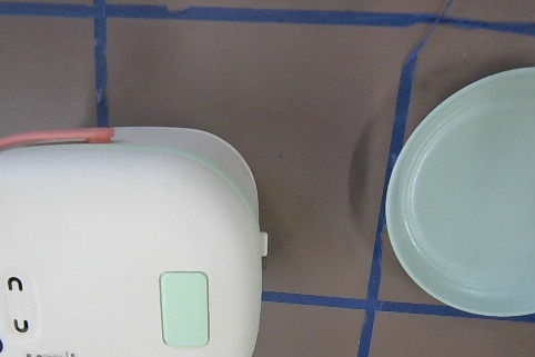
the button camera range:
27cm
